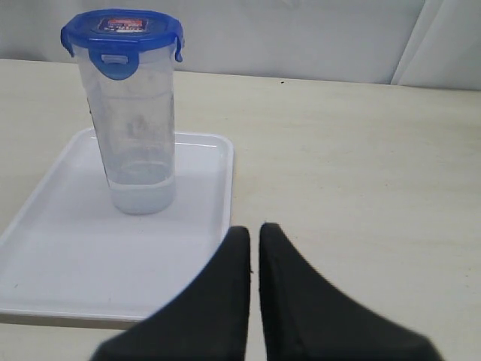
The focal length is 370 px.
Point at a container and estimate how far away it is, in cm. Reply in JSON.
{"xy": [124, 49], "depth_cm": 25.5}
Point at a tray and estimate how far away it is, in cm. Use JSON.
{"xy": [80, 259], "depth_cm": 33.7}
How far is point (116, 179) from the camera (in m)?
0.353
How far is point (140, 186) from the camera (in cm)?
36.5
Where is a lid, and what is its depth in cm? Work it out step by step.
Location: (117, 31)
Edges: (62, 30), (182, 36)
Size in pixels = √((182 - 62)² + (36 - 30)²) = 120 px
Real size ≈ 8.4 cm
Distance from the camera = focal length · real size / size in pixels = 370 · 8.4 / 120 = 25.9 cm
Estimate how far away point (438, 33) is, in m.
0.624
